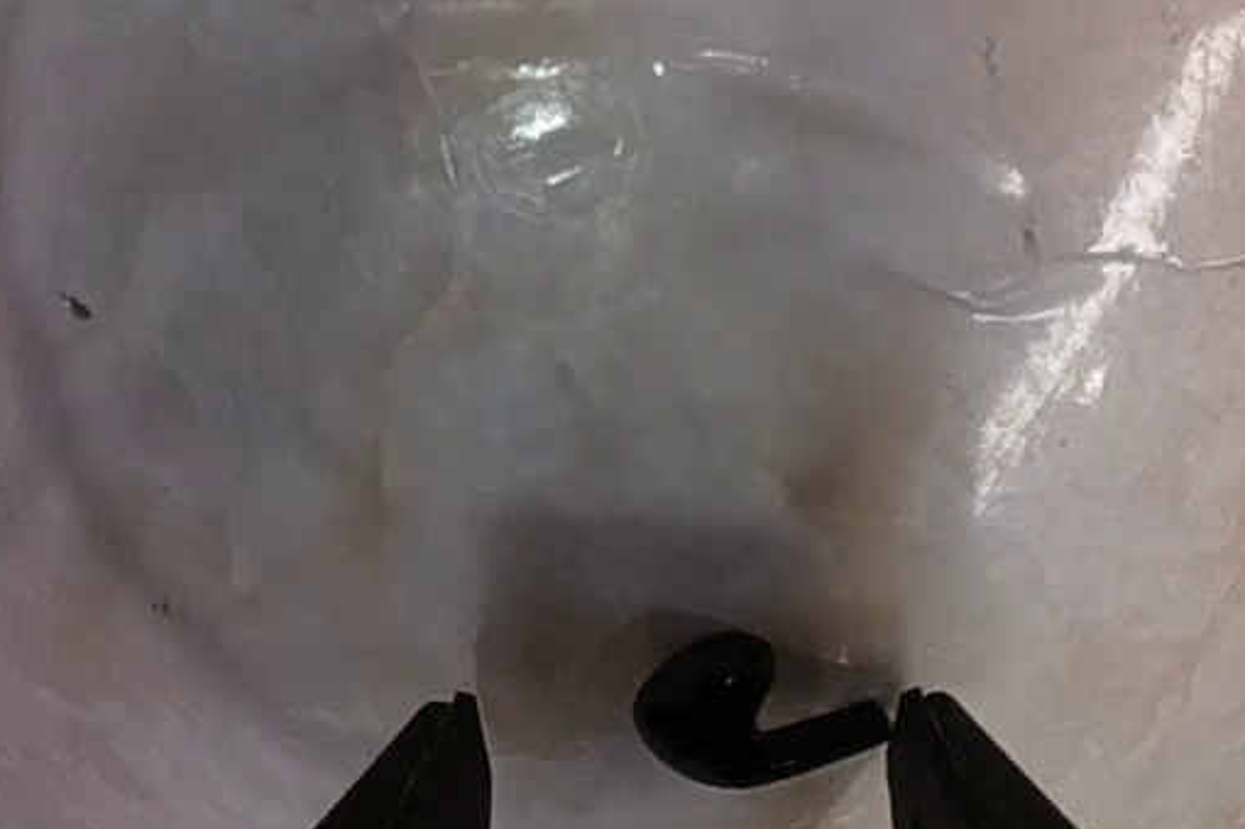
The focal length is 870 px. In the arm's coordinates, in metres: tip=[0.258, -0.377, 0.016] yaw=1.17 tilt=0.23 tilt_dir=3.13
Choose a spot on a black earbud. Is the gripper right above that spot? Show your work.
Black earbud: at (698, 707)
Spot straight below the gripper: (689, 712)
Gap right in the image ≈ 0.002 m
Gap up in the image ≈ 0.001 m
Image right, in the arm's axes = (cos(yaw), sin(yaw)) = (cos(1.17), sin(1.17)) = (0.390, 0.921)
Image up, in the arm's axes = (-sin(yaw), cos(yaw)) = (-0.921, 0.390)
Move = gap right × image right + gap up × image up = 0.002 × (0.390, 0.921) + 0.001 × (-0.921, 0.390) = (0.000, 0.002) m
Goal = tip + move = (0.258, -0.377) + (0.000, 0.002) = (0.258, -0.375) m
Distance to move = √(0.000² + 0.002²) = 0.002 m
Lined up (within 0.02 m)? 0.002 < 0.02, so yes
